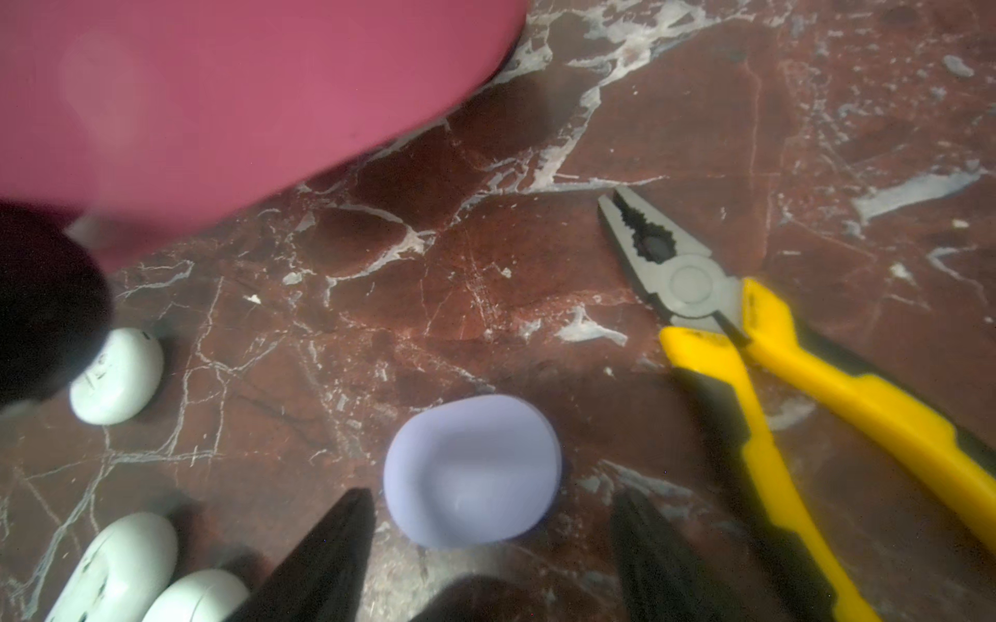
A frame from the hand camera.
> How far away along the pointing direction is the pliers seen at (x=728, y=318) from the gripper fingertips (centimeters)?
3.4 centimeters
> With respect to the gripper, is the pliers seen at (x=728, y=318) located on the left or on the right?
Right
